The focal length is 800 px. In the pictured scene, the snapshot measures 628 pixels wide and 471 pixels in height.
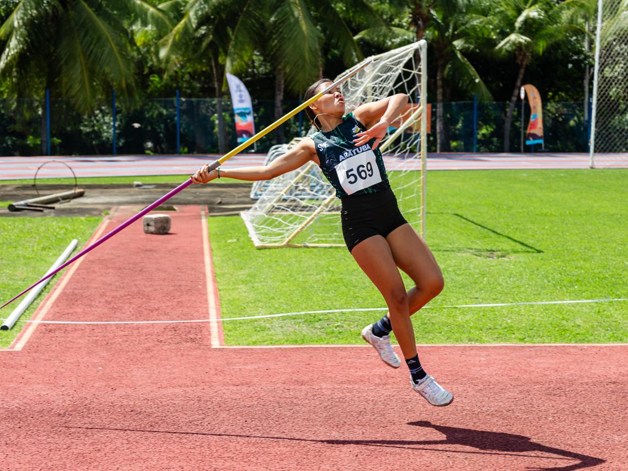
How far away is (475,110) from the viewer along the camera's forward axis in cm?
3752

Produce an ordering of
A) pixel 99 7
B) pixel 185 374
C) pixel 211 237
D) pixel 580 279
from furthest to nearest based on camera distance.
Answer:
pixel 99 7
pixel 211 237
pixel 580 279
pixel 185 374

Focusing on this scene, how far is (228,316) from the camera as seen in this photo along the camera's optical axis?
7.95 m

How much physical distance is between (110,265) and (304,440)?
246 inches

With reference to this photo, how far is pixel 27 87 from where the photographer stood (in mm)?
32986

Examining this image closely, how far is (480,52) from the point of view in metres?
37.7

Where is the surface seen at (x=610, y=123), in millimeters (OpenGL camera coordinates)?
(13458, 5072, -36496)

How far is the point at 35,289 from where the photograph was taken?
866 centimetres

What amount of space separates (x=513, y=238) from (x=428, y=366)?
22.3 ft

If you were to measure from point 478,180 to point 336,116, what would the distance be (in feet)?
60.4

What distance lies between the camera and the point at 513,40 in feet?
117

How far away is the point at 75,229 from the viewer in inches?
531

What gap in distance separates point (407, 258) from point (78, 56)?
28.9 meters

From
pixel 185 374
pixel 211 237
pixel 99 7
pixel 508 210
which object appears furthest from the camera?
pixel 99 7

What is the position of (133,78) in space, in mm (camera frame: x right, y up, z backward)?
(-7568, 6616, -33607)

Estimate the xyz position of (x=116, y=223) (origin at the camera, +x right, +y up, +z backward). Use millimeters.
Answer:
(-3567, 219, -14422)

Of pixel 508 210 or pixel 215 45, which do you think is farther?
pixel 215 45

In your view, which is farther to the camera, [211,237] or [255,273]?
[211,237]

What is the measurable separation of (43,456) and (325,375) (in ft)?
7.16

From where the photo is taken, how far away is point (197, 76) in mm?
40899

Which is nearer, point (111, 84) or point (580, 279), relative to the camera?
point (580, 279)

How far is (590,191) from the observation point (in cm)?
1939

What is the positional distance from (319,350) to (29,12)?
92.9 feet
